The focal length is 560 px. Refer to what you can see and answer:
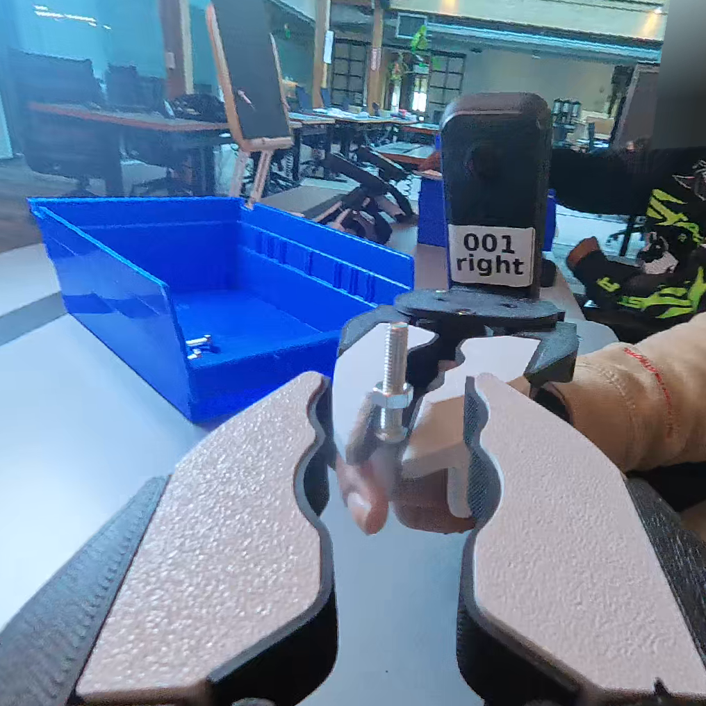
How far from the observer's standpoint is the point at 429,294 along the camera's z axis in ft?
0.872

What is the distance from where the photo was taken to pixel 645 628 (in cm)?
6.3

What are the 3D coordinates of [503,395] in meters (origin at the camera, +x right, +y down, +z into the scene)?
(0.032, 0.009, 0.114)

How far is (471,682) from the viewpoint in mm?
72

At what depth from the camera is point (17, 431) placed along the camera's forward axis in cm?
38.0

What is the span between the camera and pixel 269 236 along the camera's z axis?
63.2cm

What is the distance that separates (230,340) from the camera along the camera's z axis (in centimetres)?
54.6

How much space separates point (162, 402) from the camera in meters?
0.429

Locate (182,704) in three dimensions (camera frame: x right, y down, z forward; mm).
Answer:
(-19, 39, 59)

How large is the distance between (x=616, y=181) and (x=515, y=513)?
1293 mm

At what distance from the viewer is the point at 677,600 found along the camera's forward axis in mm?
66

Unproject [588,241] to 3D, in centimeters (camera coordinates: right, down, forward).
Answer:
(45.5, -21.0, 106.9)

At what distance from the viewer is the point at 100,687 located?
0.201ft
